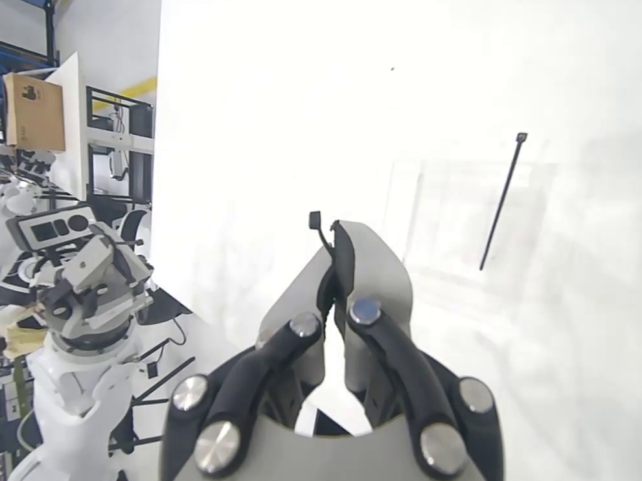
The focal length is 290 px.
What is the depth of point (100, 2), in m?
2.716
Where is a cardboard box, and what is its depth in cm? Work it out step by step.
Pixel: (32, 100)
Edge pixels: (32, 77), (35, 149)
Apparent span = √((35 − 32)² + (149 − 77)²) = 72 px
Actual span ≈ 31.2 cm
Distance = focal length × actual span / apparent span = 290 × 31.2 / 72 = 125.7 cm
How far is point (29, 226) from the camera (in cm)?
27.1
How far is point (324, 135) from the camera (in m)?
0.318
